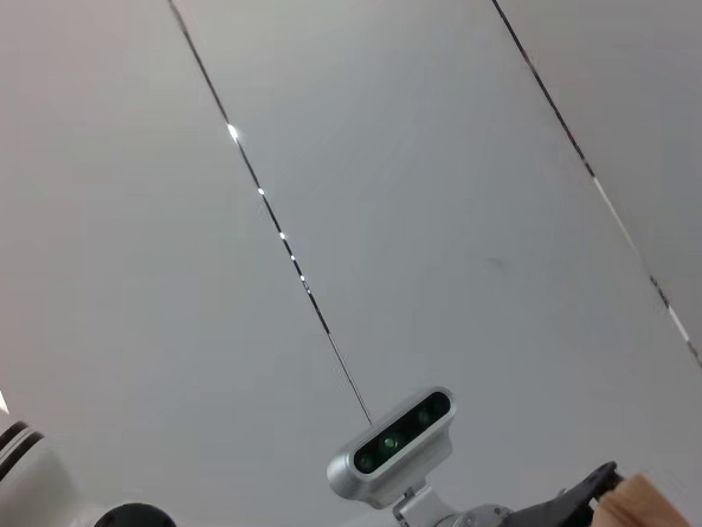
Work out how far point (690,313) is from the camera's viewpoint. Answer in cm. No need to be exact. 89 cm
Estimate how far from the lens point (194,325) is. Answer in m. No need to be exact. 0.88 m
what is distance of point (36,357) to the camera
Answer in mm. 854 mm
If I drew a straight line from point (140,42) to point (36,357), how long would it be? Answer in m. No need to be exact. 0.42 m
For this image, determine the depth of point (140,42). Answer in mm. 937 mm
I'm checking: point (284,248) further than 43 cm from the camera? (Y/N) Y
